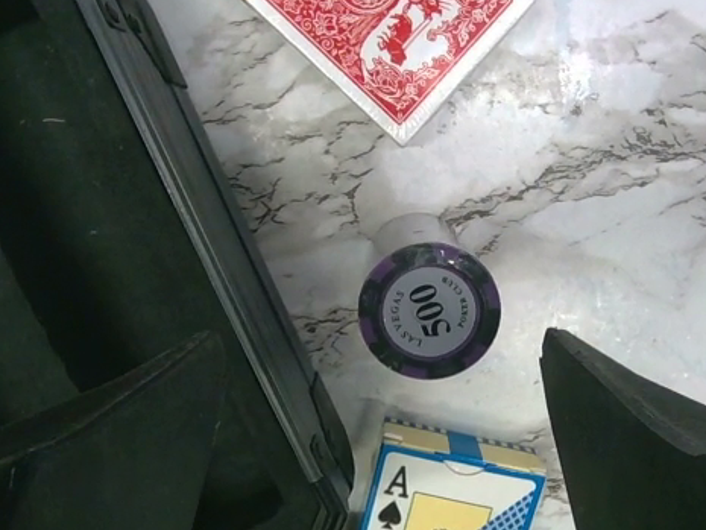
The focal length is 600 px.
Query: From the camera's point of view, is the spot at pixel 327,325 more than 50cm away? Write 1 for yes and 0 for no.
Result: 0
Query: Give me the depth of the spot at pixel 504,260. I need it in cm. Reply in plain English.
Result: About 22.6cm.
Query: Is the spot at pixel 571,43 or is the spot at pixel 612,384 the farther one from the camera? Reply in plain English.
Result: The spot at pixel 571,43, by depth.
